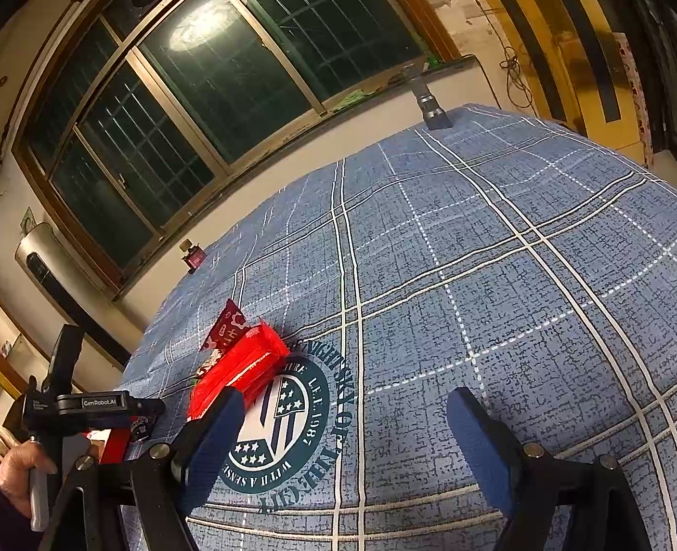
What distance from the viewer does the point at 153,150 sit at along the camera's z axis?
59.76 inches

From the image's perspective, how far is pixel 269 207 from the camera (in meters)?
0.585

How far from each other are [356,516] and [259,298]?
26.5 cm

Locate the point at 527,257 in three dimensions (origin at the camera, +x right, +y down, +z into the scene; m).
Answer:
(0.131, -0.016, 0.177)

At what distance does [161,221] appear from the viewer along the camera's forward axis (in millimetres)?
1708

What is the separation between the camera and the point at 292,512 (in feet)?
0.421

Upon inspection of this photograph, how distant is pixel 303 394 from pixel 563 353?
173mm

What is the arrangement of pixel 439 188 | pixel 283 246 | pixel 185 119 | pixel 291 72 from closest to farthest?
pixel 439 188 < pixel 283 246 < pixel 291 72 < pixel 185 119

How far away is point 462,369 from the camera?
148 mm

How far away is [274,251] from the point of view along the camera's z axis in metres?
0.380

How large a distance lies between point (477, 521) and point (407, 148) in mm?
433

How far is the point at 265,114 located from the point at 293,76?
264mm

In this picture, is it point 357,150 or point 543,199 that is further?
point 357,150

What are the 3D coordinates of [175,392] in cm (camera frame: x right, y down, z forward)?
(-21.2, 14.4, 31.7)

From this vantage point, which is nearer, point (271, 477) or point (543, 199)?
point (271, 477)

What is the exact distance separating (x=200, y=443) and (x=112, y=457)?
361 mm

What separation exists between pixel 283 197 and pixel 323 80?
107.7 centimetres

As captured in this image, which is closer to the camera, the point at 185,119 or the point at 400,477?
the point at 400,477

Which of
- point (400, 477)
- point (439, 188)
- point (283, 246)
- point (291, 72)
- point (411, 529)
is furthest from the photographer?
point (291, 72)

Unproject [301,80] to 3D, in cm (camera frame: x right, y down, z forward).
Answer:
(-18.2, -95.2, 120.3)

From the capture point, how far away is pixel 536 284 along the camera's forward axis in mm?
157

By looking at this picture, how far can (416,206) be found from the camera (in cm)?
28.4

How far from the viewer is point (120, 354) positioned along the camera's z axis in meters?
1.619
